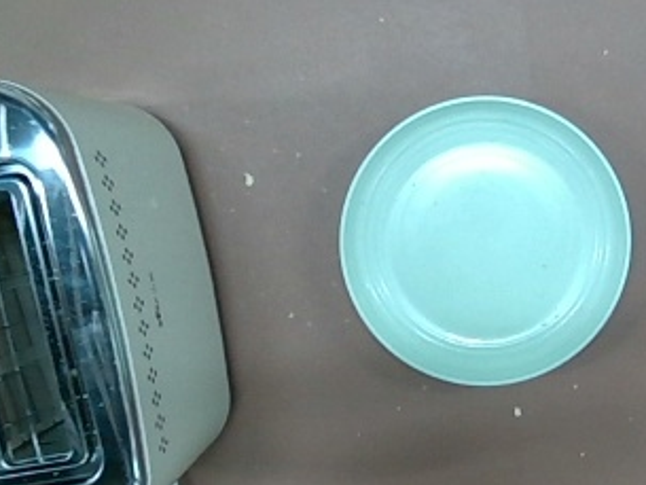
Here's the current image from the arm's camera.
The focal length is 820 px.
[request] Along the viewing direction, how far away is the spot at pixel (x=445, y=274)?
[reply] The spot at pixel (x=445, y=274) lies at roughly 57.6 cm from the camera.
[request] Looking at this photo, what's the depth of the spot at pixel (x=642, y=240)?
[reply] In this image, the depth of the spot at pixel (x=642, y=240) is roughly 55.7 cm.
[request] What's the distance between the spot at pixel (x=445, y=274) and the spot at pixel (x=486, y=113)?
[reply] In the real scene, the spot at pixel (x=445, y=274) and the spot at pixel (x=486, y=113) are separated by 11.5 cm, point to point.
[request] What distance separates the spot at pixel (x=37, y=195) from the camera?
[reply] The scene depth at the spot at pixel (x=37, y=195) is 42.9 cm.
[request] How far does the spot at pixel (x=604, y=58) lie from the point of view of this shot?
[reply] Measured from the camera, the spot at pixel (x=604, y=58) is 55.0 cm away.
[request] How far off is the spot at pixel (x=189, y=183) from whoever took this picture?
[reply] The distance from the camera to the spot at pixel (x=189, y=183) comes out to 60.6 cm.
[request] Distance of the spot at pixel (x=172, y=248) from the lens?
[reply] The depth of the spot at pixel (x=172, y=248) is 53.1 cm.
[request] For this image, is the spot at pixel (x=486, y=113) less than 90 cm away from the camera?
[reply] Yes.
